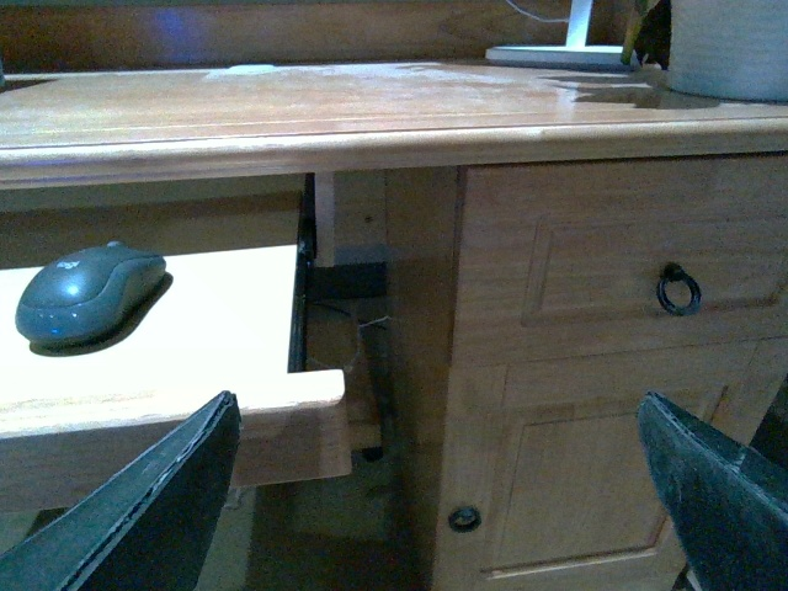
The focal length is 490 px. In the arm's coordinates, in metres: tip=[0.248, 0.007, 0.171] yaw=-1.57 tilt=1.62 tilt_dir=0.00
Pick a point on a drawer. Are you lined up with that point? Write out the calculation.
Drawer: at (616, 277)
Where the gripper would land, going straight down: (432, 451)
Error right in the picture ≈ 0.182 m
Error up in the picture ≈ 0.311 m
Picture right, in the arm's axes = (cos(yaw), sin(yaw)) = (cos(-1.57), sin(-1.57)) = (0.001, -1.000)
Picture up, in the arm's axes = (-sin(yaw), cos(yaw)) = (1.000, 0.001)
Move = error right * picture right + error up * picture up = 0.182 * (0.001, -1.000) + 0.311 * (1.000, 0.001) = (0.311, -0.182) m
Target = tip + move = (0.248, 0.007) + (0.311, -0.182) = (0.559, -0.175) m
Length of the move = sqrt(0.311^2 + (-0.182)^2) = 0.360 m
Lined up (within 0.02 m)? 0.360 >= 0.02, so no
